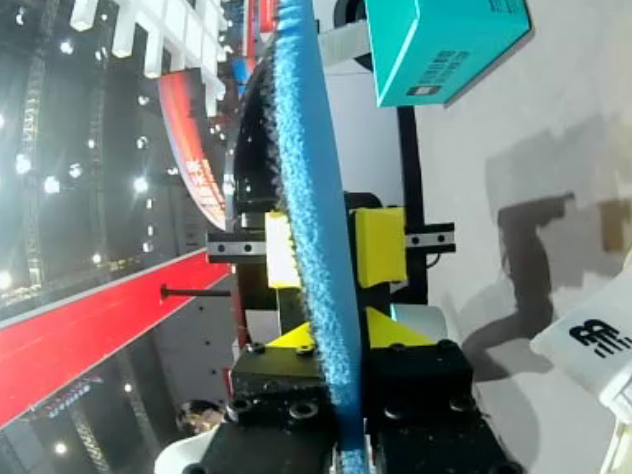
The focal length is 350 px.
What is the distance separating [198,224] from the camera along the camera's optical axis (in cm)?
674.8

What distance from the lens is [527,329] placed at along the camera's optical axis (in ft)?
1.293

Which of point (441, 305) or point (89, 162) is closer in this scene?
point (441, 305)

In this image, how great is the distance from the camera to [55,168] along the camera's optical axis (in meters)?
4.489

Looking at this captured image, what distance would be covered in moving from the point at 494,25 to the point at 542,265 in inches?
11.24

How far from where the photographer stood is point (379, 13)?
0.605 metres

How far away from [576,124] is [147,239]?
728.6 cm

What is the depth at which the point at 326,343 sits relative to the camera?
71mm

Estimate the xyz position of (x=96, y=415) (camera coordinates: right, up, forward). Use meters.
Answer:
(-3.998, -3.369, 4.790)

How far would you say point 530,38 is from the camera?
0.291m

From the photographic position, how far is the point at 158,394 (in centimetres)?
650.2

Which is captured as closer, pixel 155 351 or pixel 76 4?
pixel 76 4

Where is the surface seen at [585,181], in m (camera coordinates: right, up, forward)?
(0.253, 0.043, 0.255)

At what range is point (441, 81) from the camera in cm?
48.5

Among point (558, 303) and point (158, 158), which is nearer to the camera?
point (558, 303)

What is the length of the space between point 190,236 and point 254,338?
4572 millimetres

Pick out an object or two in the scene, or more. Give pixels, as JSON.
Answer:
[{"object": "insole", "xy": [302, 134]}]

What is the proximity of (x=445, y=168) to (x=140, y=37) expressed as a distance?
296.26 inches
